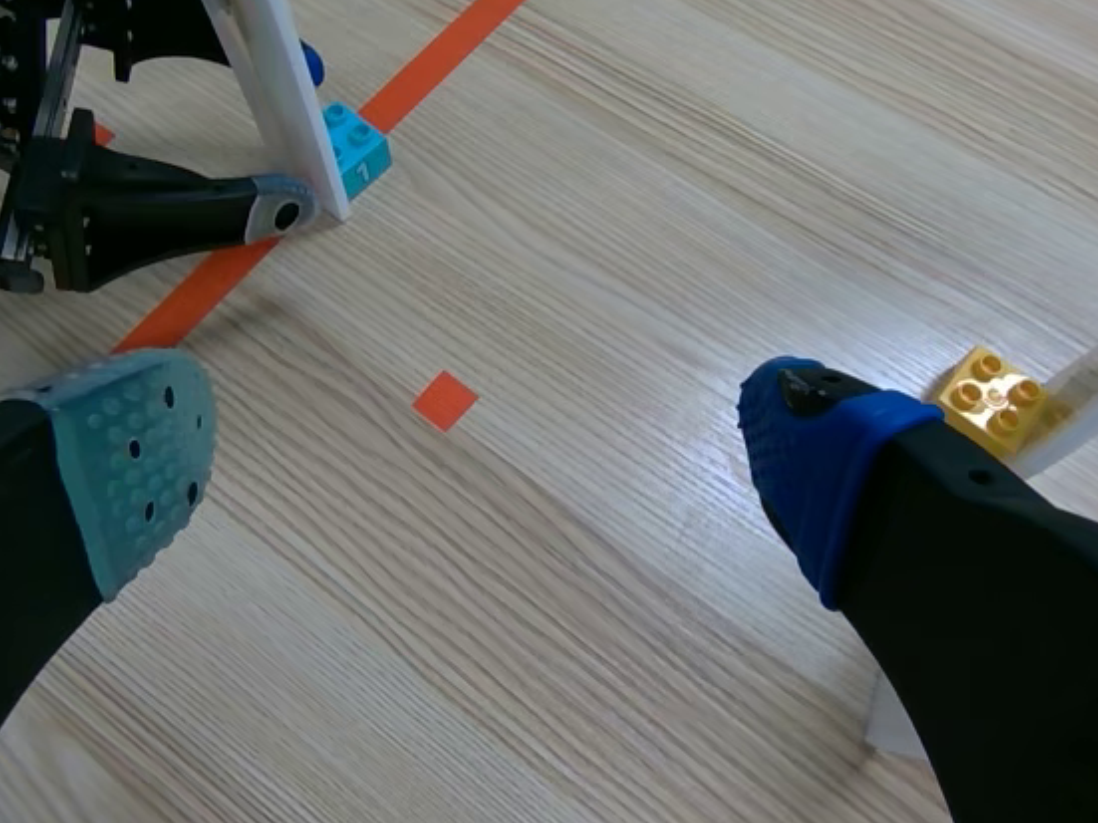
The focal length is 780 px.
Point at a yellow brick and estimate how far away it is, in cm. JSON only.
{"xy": [993, 393], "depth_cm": 30.1}
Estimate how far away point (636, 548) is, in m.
0.297
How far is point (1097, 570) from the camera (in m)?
0.062
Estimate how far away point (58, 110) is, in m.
0.250
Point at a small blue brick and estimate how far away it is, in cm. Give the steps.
Position in the image: (353, 146)
Endpoints: (349, 108), (371, 181)
Span in the image = √((371 - 349)² + (181 - 108)²) = 76 px
Physical span ≈ 3.5 cm
Distance = focal length · physical span / span in the image = 780 · 3.5 / 76 = 35.9 cm
